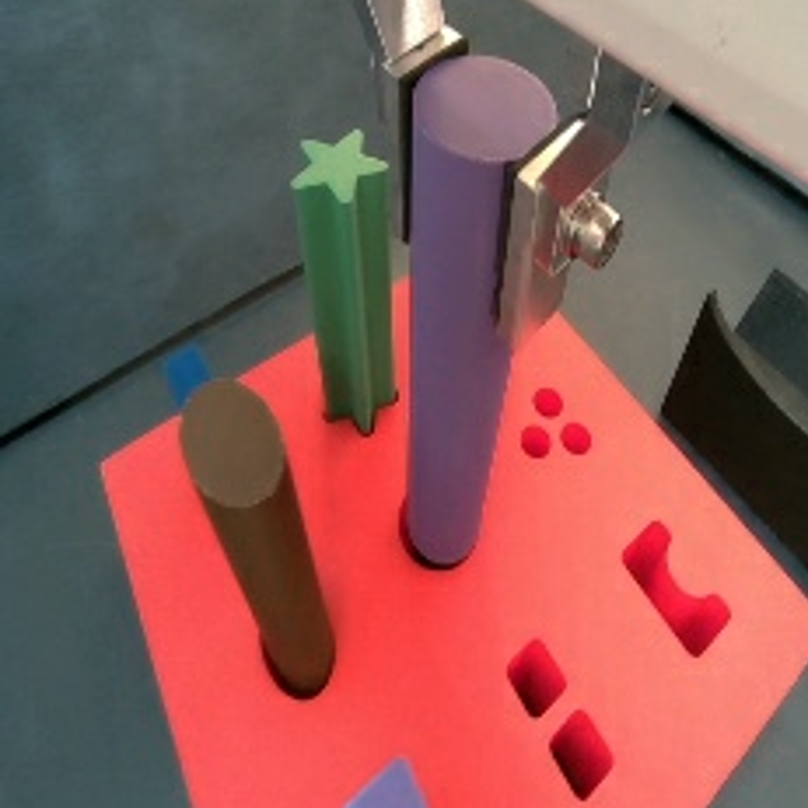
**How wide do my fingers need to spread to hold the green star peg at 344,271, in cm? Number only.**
3.2

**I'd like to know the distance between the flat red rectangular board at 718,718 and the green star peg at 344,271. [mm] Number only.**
190

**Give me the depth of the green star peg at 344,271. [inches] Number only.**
8.3

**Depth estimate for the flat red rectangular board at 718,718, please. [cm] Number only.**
20.4

